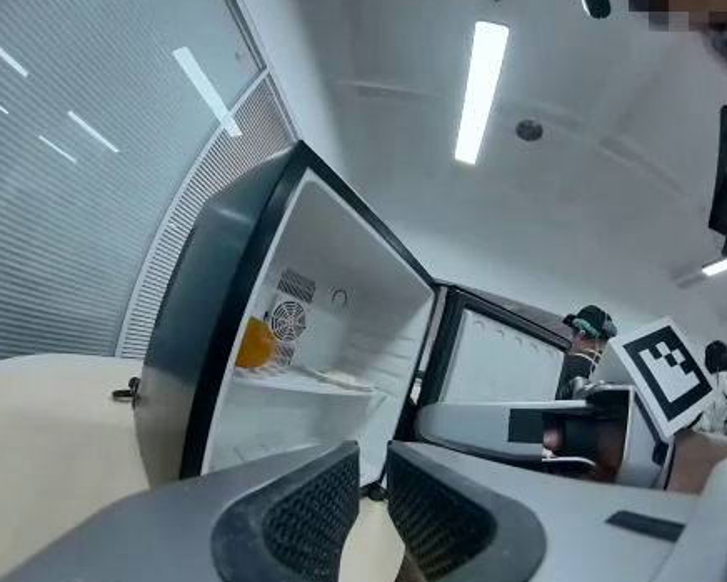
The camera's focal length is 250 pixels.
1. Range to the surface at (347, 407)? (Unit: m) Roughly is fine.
0.52 meters
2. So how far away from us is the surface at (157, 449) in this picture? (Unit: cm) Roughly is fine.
22 centimeters
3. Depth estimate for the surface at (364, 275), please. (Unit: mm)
523 millimeters
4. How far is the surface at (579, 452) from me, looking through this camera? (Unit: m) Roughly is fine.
0.09 meters
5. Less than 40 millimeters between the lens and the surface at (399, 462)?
no
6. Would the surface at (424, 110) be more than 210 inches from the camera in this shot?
no
